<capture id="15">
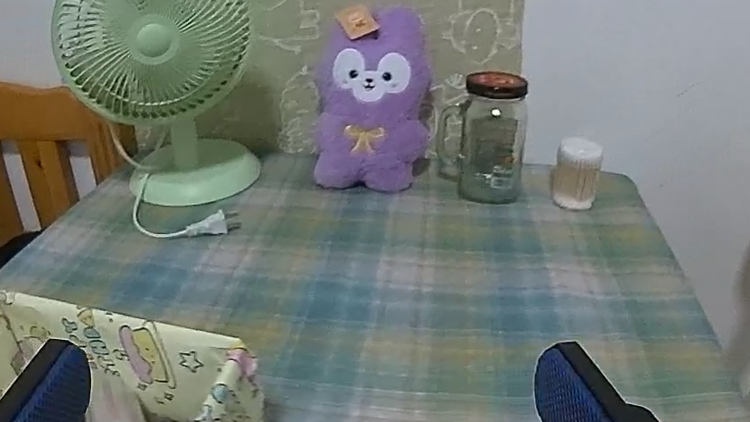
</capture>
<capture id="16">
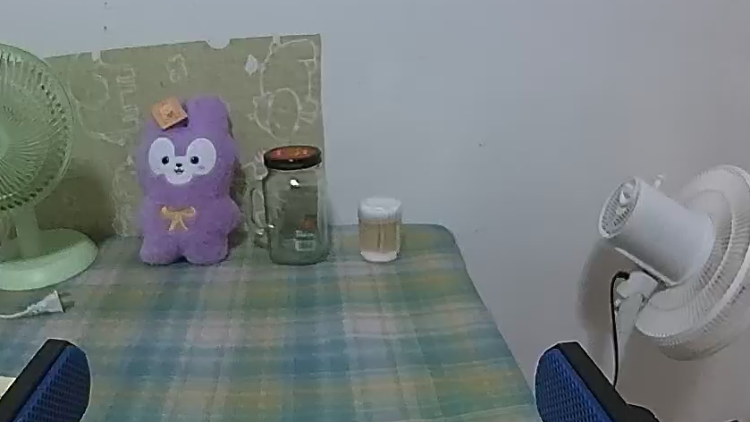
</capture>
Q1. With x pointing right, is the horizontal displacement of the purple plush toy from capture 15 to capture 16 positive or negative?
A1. Negative

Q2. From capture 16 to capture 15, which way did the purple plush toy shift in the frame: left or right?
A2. Right

